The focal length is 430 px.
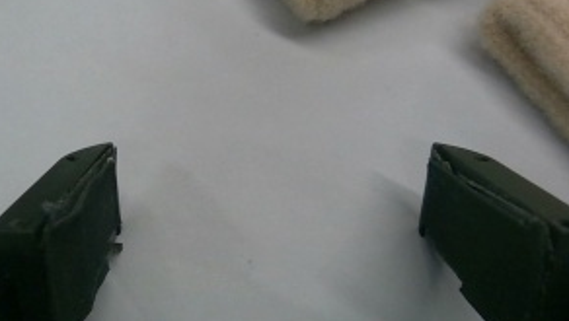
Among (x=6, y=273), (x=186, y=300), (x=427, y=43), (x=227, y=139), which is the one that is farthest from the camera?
(x=427, y=43)

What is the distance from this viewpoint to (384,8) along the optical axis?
0.477 ft

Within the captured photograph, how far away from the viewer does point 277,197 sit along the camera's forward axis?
110mm

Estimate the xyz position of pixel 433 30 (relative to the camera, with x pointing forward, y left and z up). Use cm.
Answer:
(14.3, -4.8, 4.3)

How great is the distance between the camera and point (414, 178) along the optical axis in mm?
117

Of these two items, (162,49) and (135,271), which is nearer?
(135,271)

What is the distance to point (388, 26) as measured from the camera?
142mm

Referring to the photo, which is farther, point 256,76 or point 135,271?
point 256,76

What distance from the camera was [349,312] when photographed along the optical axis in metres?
0.10

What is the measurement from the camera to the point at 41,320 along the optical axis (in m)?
0.06

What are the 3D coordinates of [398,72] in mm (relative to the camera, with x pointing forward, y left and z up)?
(133, -34, 27)

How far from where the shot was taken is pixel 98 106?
116mm

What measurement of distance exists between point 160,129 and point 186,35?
0.116 ft

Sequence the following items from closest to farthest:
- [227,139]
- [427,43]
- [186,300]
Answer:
1. [186,300]
2. [227,139]
3. [427,43]

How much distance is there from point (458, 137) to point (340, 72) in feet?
0.12

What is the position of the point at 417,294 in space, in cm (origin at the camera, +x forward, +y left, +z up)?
(10.3, -3.0, -3.1)

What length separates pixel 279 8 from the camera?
0.14 m

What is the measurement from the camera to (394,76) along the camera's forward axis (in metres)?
0.13

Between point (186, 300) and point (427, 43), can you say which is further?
point (427, 43)

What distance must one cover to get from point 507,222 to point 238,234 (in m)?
0.06

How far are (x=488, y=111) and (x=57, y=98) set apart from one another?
0.412ft

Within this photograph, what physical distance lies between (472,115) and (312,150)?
0.161ft

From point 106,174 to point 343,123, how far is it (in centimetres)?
6.8
